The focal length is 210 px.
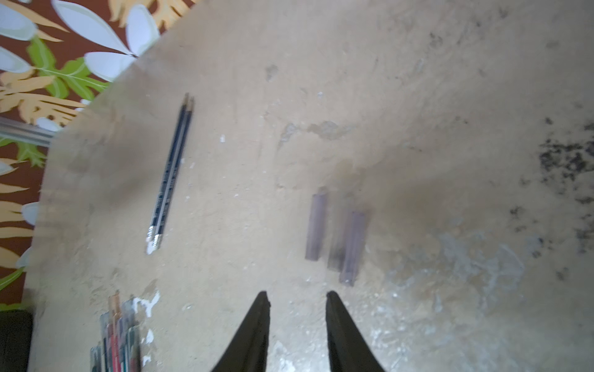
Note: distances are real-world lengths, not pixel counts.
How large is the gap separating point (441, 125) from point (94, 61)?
62.9cm

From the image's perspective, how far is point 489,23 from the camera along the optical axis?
0.130 m

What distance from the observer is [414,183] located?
0.137m

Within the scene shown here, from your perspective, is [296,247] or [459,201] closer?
[459,201]

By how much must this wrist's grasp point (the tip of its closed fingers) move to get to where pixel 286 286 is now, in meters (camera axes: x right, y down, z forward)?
(-0.009, 0.026, 0.074)

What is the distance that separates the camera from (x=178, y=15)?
368 mm

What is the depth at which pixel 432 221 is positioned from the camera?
0.129 meters

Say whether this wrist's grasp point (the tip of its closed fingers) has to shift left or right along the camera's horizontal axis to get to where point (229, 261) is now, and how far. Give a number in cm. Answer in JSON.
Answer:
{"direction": "left", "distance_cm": 6.5}

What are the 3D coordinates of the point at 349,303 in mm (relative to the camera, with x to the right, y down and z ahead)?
(37, 76, 145)

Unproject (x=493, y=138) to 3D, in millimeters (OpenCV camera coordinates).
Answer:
(115, -25, 121)

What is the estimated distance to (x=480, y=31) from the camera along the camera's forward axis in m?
0.132

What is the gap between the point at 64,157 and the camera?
51.3 cm

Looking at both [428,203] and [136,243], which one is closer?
[428,203]

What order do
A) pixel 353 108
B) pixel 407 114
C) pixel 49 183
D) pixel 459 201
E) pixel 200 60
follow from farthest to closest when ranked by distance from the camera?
pixel 49 183
pixel 200 60
pixel 353 108
pixel 407 114
pixel 459 201

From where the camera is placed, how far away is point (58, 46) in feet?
1.305

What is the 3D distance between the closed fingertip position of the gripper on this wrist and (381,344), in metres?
0.078

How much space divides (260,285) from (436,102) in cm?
18.8

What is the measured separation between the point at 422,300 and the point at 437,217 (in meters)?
0.047

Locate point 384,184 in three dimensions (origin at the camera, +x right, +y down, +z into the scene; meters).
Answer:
(0.062, 0.000, 0.145)

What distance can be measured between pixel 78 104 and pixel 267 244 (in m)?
0.690

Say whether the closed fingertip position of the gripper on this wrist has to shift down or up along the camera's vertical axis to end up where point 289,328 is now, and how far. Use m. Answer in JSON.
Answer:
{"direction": "down", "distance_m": 0.054}

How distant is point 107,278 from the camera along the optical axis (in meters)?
0.315

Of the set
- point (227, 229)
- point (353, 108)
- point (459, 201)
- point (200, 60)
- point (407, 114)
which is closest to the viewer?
point (459, 201)

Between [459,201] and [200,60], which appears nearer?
[459,201]

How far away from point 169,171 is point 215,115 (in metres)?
0.096

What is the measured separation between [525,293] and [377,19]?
192 mm

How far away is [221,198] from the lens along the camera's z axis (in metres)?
0.222
